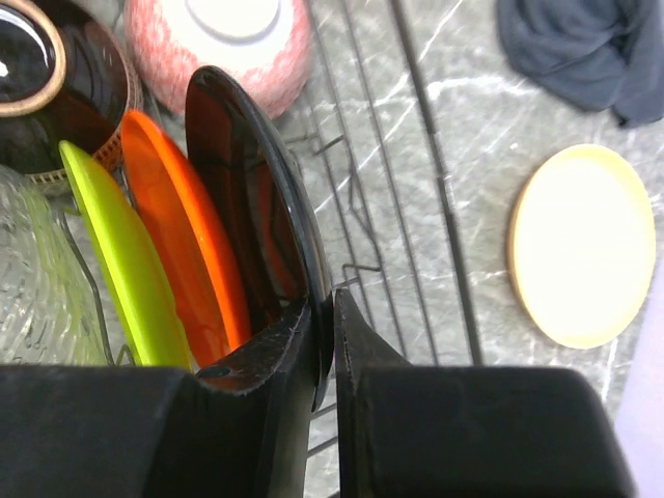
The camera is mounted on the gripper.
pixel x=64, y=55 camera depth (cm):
18.3
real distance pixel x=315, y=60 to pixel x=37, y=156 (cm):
20.3
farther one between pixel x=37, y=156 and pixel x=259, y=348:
pixel x=37, y=156
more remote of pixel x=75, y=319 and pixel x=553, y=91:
pixel x=553, y=91
